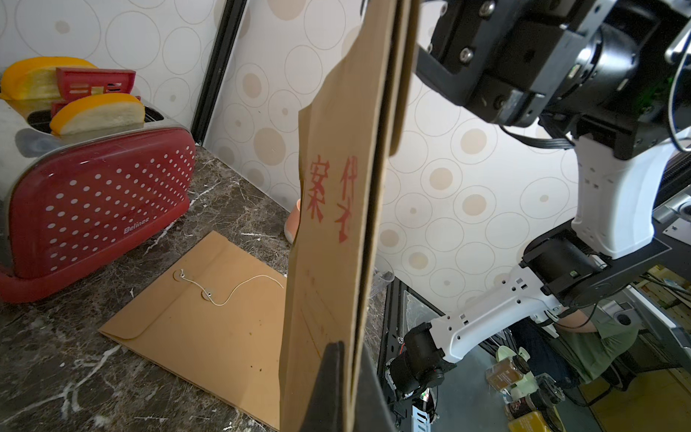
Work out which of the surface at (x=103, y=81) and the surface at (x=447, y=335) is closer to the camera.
The surface at (x=103, y=81) sits closer.

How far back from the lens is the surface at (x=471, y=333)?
The surface at (x=471, y=333) sits about 423 mm away.

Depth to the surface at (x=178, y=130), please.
392 mm.

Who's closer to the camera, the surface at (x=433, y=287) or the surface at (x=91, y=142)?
Looks like the surface at (x=91, y=142).

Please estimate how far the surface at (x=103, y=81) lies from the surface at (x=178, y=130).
Straight line: 101 mm.

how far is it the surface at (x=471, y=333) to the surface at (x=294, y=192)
They're about 579 mm apart.

